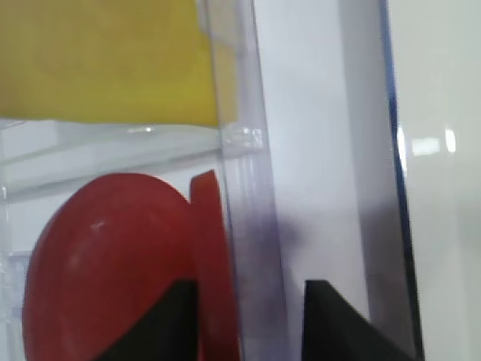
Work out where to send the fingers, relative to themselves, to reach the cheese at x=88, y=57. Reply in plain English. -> Should be 5.1 cm left, 6.0 cm up and 5.1 cm forward.
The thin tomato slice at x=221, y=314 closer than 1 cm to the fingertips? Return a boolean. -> false
